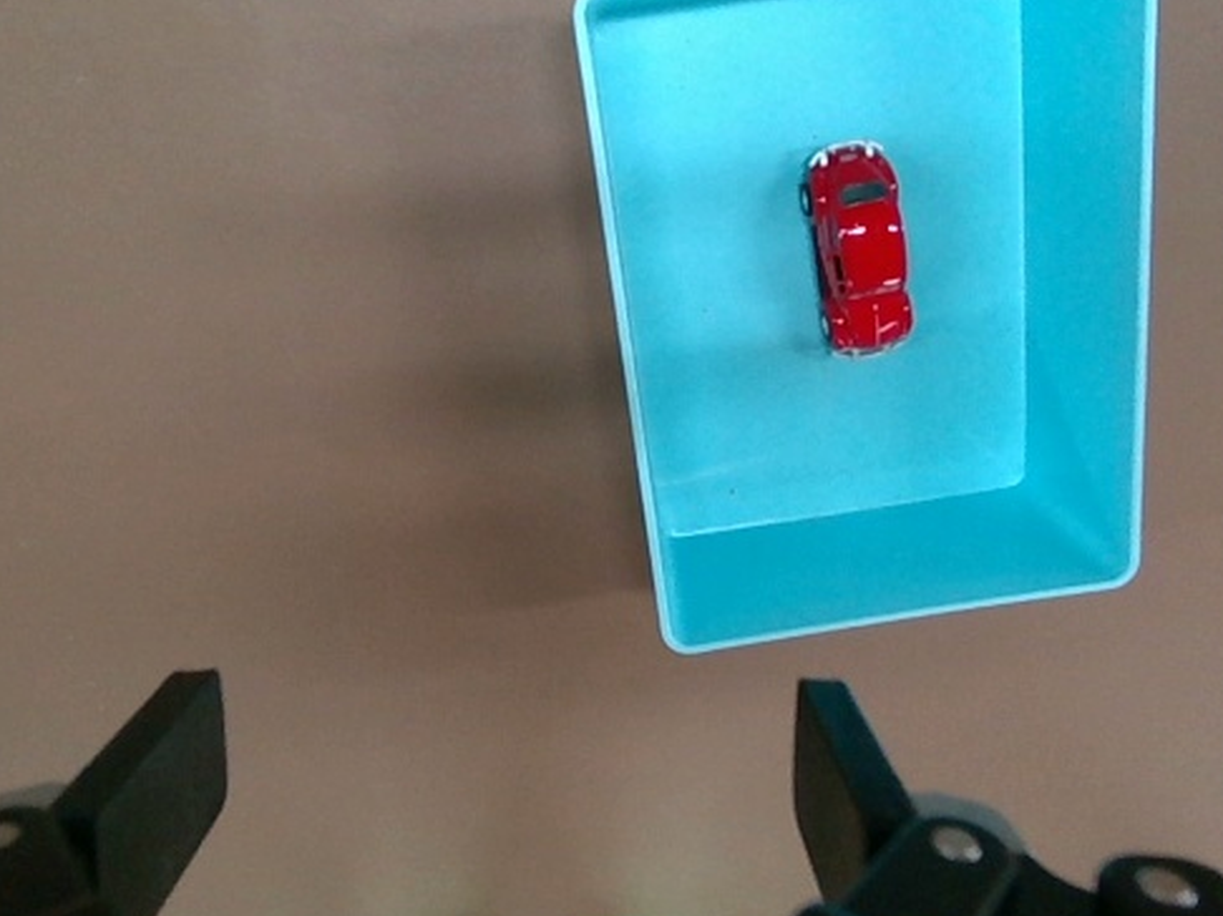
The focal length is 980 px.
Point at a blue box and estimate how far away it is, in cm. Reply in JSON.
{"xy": [960, 469], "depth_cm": 56.5}
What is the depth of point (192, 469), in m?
0.551
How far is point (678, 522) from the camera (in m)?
0.570
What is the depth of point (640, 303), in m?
0.531
